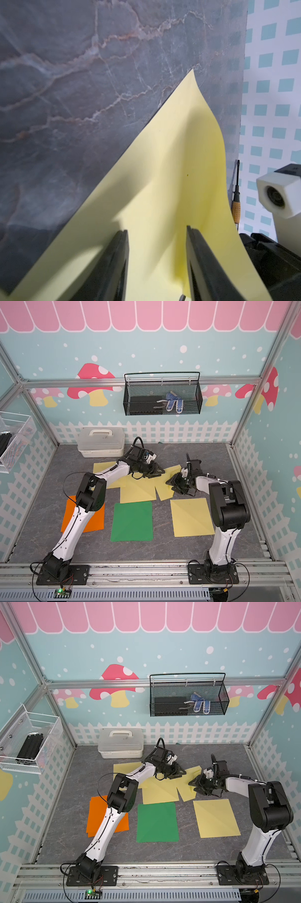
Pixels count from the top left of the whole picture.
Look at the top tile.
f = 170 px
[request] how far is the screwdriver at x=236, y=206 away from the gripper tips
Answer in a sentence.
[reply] The screwdriver at x=236, y=206 is 43.5 centimeters away.
